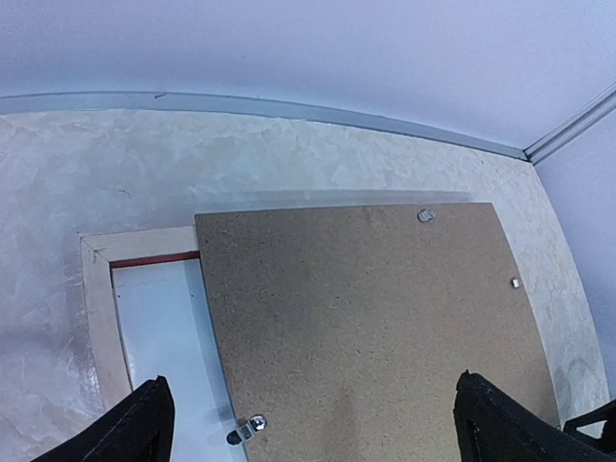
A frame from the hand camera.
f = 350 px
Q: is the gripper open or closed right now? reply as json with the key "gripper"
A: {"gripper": "open"}
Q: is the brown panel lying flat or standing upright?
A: lying flat
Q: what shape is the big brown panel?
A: rectangular
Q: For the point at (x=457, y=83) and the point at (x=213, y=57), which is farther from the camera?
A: the point at (x=457, y=83)
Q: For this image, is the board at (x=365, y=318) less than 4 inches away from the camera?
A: nope
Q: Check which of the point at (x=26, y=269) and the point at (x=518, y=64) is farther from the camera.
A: the point at (x=518, y=64)
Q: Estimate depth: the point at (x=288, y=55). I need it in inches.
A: 9.8 inches
